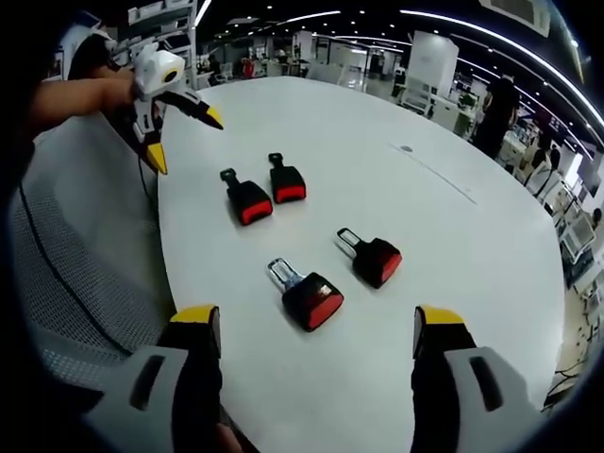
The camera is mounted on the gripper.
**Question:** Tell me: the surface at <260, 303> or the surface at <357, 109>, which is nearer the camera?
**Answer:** the surface at <260, 303>

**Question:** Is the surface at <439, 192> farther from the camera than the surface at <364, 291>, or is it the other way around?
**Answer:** the surface at <439, 192>

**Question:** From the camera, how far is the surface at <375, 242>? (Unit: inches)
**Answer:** 9.6 in

